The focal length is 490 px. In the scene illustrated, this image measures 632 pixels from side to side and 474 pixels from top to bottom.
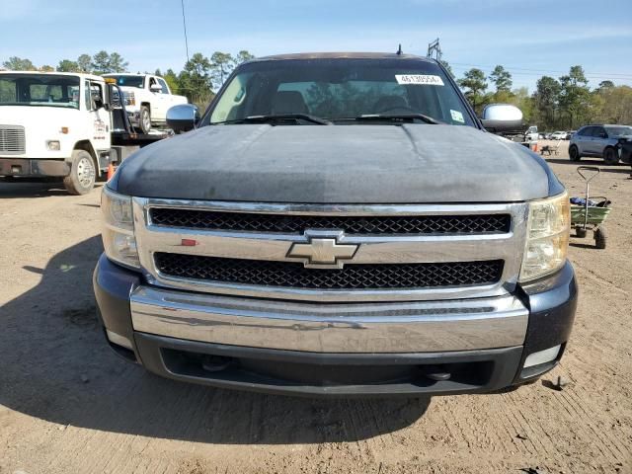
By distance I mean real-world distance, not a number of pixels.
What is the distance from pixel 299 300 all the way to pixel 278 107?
1.85 metres

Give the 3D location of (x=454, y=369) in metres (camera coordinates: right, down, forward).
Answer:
(0.58, 0.56, 2.06)

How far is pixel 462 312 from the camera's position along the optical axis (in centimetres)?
192

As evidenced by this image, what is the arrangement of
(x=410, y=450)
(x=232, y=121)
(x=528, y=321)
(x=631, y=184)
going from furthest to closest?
(x=631, y=184)
(x=232, y=121)
(x=410, y=450)
(x=528, y=321)

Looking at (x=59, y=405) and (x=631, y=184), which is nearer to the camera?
(x=59, y=405)

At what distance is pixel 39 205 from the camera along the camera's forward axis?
877 cm

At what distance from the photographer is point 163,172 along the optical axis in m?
2.06

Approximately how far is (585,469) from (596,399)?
26.9 inches

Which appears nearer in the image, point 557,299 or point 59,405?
point 557,299

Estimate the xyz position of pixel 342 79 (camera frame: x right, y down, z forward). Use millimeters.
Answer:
(185, -1113, 3479)

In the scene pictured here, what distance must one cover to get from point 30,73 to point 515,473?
35.3ft

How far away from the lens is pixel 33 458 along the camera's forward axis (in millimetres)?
2279

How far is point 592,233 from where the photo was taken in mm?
7352

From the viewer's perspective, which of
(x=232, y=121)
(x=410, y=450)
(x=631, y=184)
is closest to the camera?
(x=410, y=450)

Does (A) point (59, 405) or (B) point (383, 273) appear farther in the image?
(A) point (59, 405)

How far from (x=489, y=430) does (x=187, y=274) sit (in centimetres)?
170

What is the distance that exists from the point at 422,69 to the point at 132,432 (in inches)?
118

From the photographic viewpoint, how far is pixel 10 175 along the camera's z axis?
9.02 m

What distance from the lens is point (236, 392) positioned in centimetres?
282

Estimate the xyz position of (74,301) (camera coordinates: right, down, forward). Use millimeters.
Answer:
(-2033, 545, 4145)

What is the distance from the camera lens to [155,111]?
685 inches

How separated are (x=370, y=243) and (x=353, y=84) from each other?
190 cm

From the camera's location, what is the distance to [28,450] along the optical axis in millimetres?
2332
